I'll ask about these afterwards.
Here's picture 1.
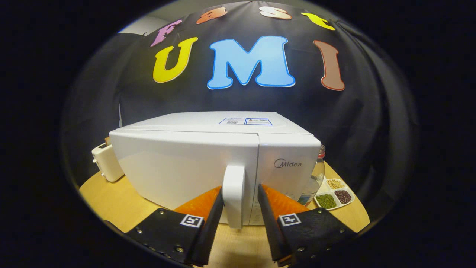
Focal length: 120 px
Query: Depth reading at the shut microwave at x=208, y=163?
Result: 12.2 cm.
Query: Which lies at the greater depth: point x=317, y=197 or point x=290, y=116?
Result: Point x=290, y=116.
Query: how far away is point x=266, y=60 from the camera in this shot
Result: 37.7 cm.
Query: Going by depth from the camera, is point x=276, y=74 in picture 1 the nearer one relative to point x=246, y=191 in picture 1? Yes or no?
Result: No.
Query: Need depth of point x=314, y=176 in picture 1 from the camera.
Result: 16.9 cm.
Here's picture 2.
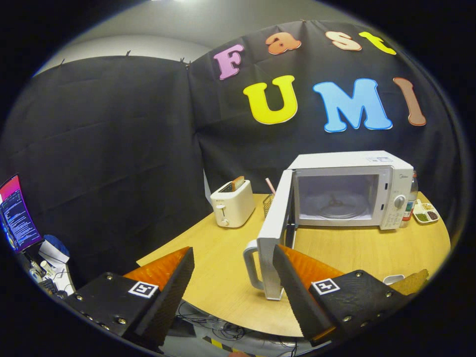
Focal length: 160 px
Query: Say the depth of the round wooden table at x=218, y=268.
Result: 40.8 cm.
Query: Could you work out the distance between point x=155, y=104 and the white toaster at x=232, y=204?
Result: 84.4 cm.
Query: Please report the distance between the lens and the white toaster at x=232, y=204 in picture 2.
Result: 59.5 cm.
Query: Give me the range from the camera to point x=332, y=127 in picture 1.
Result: 42.0 cm.
